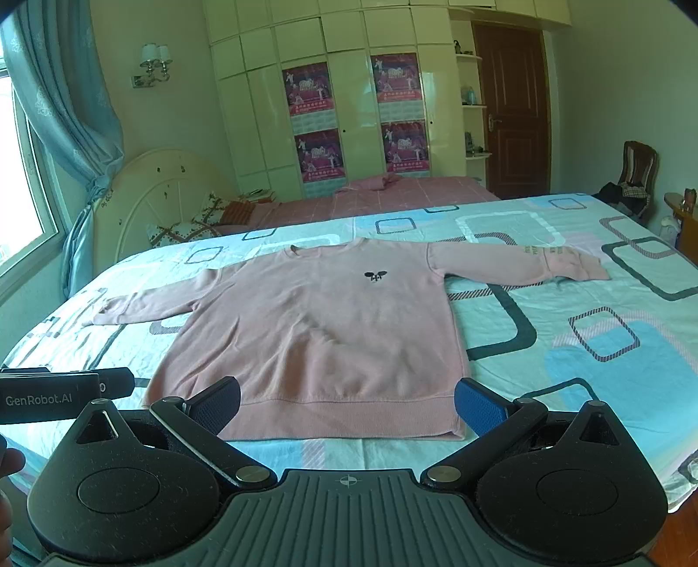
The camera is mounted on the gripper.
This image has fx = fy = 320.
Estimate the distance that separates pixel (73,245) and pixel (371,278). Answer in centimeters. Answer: 123.8
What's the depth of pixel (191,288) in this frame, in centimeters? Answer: 71.8
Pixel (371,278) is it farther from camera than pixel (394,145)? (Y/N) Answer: N.
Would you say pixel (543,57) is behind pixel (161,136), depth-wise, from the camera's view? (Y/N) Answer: Y.
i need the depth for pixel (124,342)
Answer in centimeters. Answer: 55.8
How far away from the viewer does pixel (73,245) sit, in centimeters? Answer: 97.2
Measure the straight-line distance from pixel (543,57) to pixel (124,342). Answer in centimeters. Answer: 404.7
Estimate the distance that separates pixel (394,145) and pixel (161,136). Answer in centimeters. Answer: 184.8
